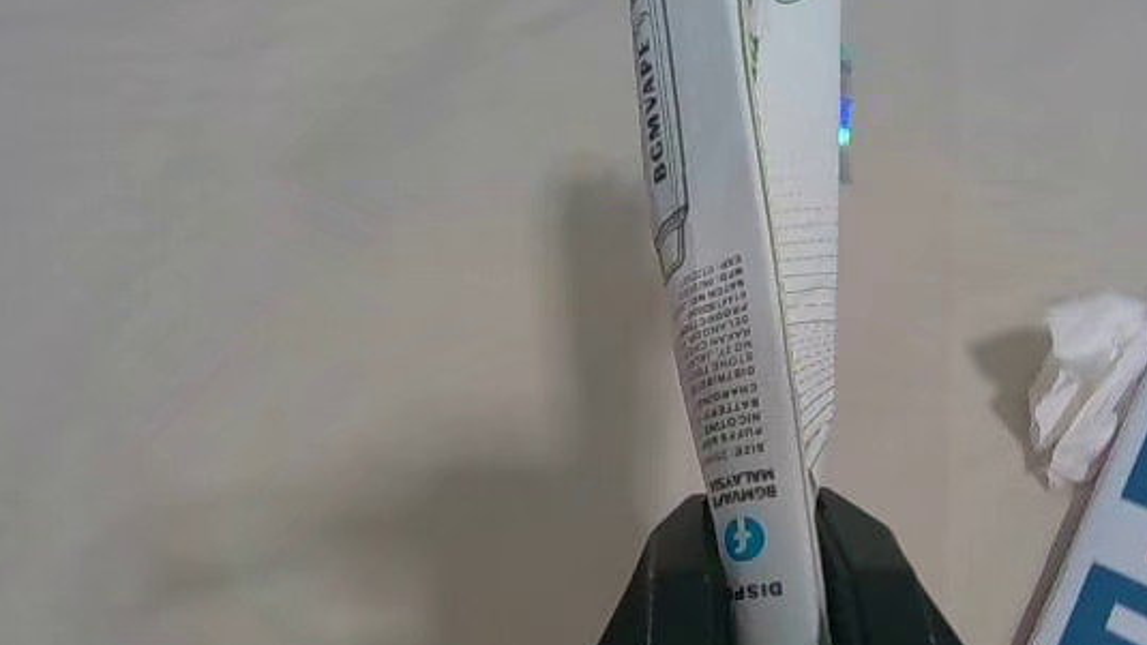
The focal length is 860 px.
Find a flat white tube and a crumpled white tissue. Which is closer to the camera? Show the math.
Flat white tube: at (742, 228), depth ≈ 9.3 cm
Crumpled white tissue: at (1090, 380), depth ≈ 23.7 cm
Depths: 9.3 < 23.7
Closer to the camera: flat white tube
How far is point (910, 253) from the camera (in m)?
0.271
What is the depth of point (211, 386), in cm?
25.1
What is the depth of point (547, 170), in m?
0.278
